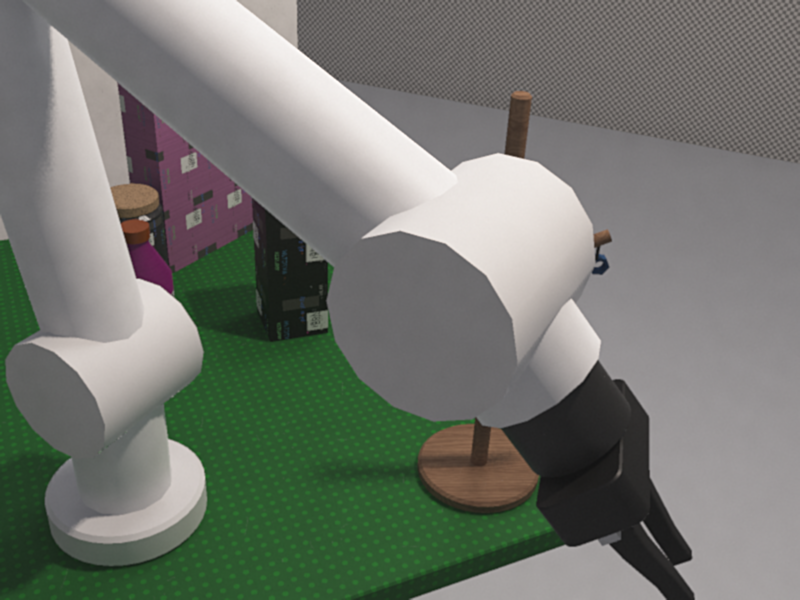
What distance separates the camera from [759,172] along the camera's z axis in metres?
3.976

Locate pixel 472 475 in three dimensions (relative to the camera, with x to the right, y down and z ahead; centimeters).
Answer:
(7.1, 17.1, 87.2)

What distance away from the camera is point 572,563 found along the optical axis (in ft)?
6.538

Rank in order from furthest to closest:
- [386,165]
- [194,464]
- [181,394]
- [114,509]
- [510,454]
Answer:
1. [181,394]
2. [510,454]
3. [194,464]
4. [114,509]
5. [386,165]

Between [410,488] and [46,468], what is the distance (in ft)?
1.167

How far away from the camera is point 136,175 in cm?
115.2

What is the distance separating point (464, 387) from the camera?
1.461 feet

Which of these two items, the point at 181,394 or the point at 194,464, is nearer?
the point at 194,464

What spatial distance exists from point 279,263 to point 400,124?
3369mm

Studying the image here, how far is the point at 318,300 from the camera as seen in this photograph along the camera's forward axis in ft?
3.507

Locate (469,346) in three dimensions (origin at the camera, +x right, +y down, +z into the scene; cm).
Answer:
(3.4, 2.2, 43.2)

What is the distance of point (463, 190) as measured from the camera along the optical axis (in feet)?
1.521

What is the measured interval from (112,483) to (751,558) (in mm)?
1694

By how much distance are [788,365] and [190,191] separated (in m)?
2.117

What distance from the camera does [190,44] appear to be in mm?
489

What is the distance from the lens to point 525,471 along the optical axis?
88.0cm

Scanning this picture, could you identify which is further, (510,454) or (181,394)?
(181,394)

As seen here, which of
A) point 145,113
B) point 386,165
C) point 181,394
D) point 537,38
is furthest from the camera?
point 537,38

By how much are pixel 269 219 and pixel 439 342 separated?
0.586 metres

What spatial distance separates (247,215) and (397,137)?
84.8 cm

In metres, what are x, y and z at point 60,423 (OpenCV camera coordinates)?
(-0.270, 0.098, 0.712)

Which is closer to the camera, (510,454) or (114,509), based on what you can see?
(114,509)

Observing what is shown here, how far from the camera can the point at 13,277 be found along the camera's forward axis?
46.41 inches
